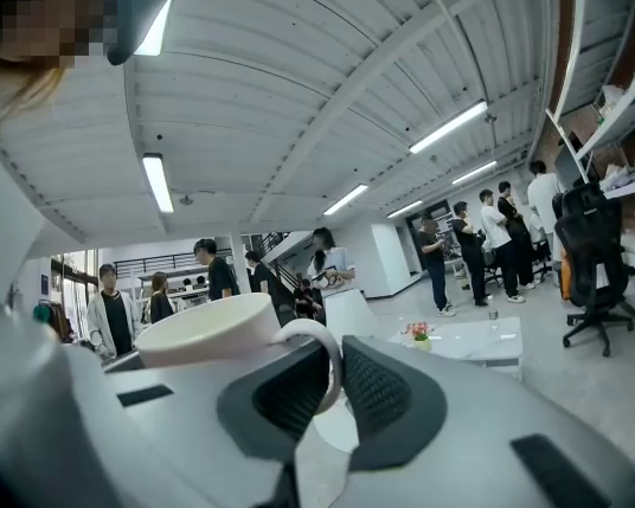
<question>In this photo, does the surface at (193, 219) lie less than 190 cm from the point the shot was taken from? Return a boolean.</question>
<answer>False</answer>
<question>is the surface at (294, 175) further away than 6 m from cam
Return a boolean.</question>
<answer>False</answer>
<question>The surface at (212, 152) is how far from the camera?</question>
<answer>Depth: 196.4 cm.</answer>
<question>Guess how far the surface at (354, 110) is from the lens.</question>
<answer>The camera is 183.7 cm from the surface at (354, 110).</answer>
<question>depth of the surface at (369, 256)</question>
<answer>Estimated at 587.3 cm.</answer>
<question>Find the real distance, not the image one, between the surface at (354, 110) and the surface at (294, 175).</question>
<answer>About 150.2 cm, straight-line.</answer>
